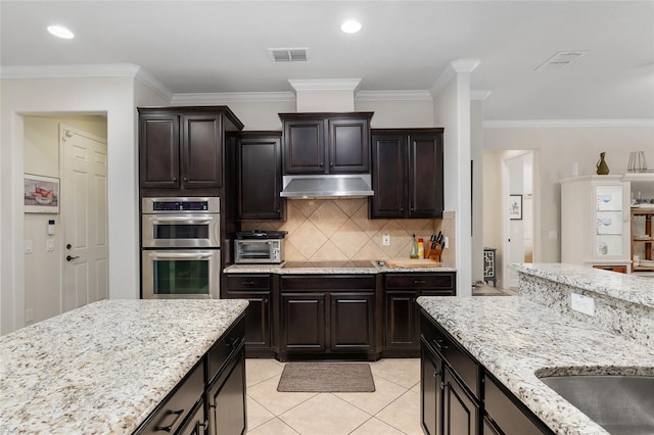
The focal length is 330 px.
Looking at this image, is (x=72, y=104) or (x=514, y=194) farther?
(x=514, y=194)

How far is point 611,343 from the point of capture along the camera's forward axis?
1243 millimetres

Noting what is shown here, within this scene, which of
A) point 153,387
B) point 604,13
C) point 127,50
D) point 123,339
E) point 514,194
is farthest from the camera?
point 514,194

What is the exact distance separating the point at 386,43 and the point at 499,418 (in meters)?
2.71

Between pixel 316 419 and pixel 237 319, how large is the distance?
1.08 m

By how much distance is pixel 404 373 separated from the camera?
2.97 m

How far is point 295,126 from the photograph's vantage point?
3402mm

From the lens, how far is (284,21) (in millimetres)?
2457

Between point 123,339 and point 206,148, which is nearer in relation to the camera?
point 123,339

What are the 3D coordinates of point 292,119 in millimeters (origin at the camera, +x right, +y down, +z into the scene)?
(-352, -1005, 3395)

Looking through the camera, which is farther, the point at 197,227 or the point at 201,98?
the point at 201,98

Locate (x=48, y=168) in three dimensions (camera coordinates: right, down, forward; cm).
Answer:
(-314, -55, 371)

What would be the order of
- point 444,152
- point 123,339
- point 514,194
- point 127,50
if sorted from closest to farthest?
1. point 123,339
2. point 127,50
3. point 444,152
4. point 514,194

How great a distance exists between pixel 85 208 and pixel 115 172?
1518mm

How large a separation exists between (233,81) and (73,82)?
4.94ft

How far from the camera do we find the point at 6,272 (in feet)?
10.5

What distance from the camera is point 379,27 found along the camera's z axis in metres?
2.53

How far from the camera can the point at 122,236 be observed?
10.4 feet

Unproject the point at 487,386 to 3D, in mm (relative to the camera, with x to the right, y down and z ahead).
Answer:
(579, 608, 1186)

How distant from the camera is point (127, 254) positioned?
3188mm

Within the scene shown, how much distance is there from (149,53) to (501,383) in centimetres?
346

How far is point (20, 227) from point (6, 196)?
0.32 m

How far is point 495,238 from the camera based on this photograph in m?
6.41
